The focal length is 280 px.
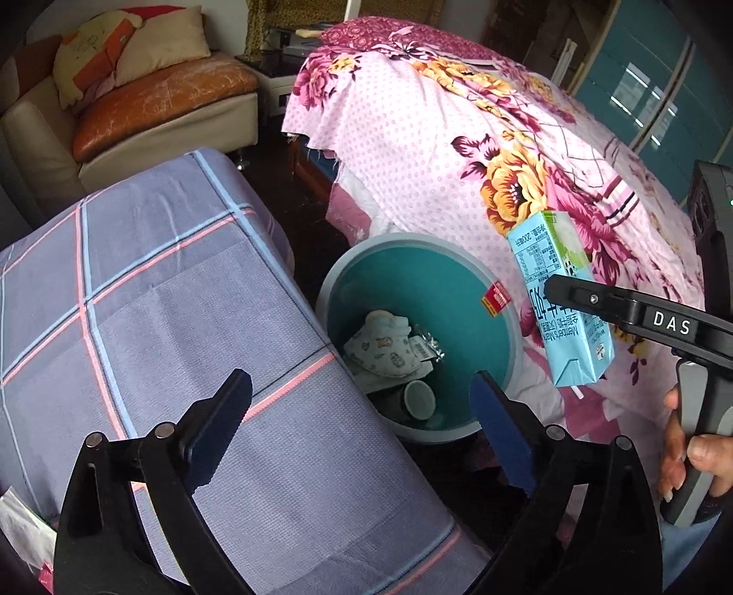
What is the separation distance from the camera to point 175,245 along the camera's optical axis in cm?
20.3

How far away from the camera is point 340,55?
372mm

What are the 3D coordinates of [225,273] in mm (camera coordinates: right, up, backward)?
(-102, 19, -199)

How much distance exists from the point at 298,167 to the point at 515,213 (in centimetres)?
63.8

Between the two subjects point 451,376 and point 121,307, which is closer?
point 121,307

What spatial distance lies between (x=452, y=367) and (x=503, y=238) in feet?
0.71

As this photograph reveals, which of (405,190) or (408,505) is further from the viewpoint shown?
(405,190)

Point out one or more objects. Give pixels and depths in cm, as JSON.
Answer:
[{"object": "dark floor", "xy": [301, 206], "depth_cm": 93.1}, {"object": "orange leather seat cushion", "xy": [164, 96], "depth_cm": 52.3}, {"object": "round teal bin", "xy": [514, 330], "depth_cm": 29.2}]

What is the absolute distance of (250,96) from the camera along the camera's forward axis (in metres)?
0.68

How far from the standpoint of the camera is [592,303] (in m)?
0.12

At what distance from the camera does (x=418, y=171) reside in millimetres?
330

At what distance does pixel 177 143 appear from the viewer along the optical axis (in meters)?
0.63

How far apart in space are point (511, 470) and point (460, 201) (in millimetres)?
314

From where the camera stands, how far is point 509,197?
0.869ft

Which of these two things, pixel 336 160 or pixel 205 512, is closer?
pixel 205 512

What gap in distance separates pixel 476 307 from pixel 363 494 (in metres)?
0.28

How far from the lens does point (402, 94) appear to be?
1.016ft

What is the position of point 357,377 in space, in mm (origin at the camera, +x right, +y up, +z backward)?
(-2, -111, -384)
